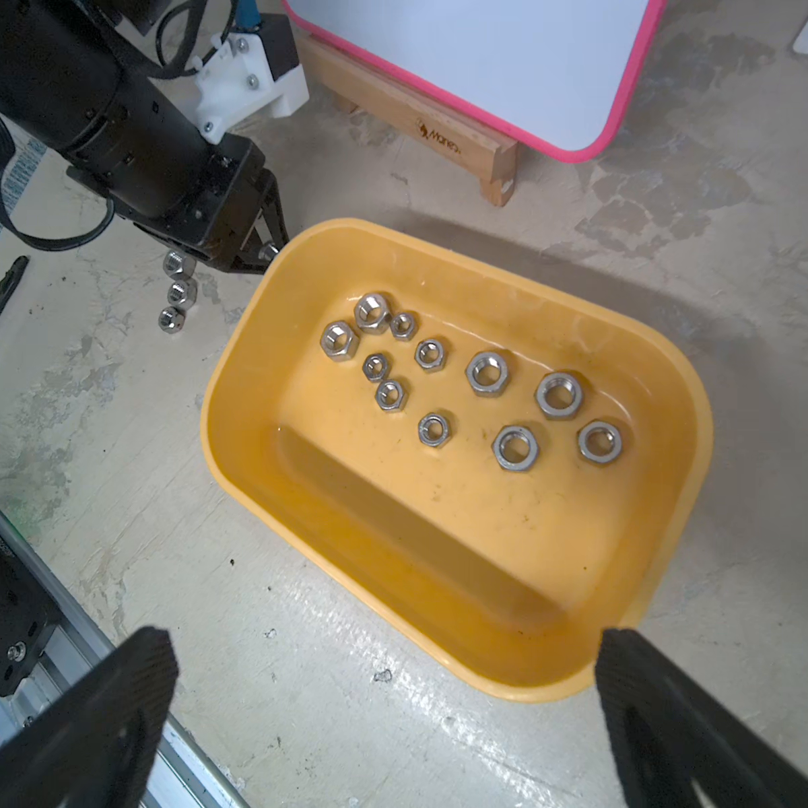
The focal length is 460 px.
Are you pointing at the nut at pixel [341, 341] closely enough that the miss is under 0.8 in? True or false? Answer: False
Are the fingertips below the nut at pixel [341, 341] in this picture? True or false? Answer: True
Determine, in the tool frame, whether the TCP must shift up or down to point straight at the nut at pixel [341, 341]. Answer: Down
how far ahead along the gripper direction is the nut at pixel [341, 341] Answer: Roughly 9.7 in
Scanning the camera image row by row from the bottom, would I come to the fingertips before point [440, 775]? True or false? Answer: False
